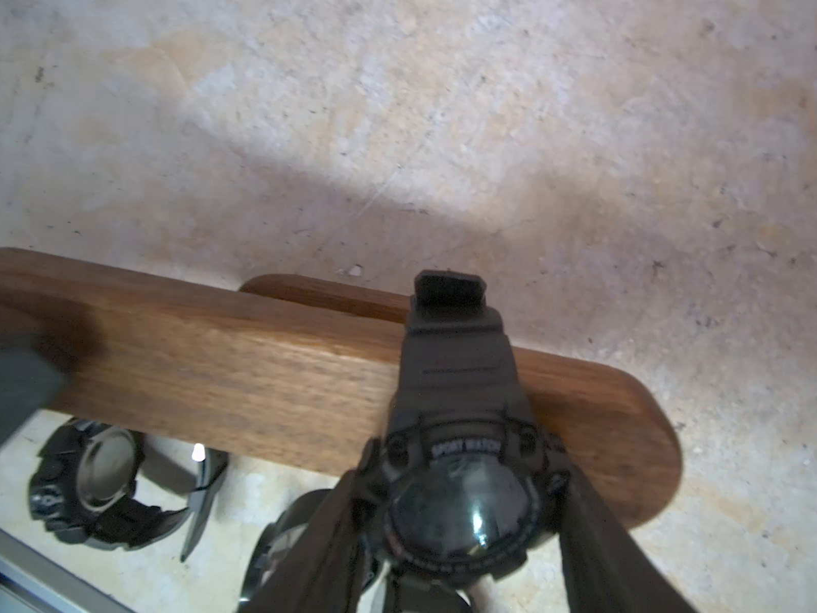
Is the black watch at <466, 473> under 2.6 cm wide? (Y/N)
N
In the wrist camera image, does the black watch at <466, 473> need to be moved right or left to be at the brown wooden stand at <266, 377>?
left
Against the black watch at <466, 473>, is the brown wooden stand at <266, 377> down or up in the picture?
up
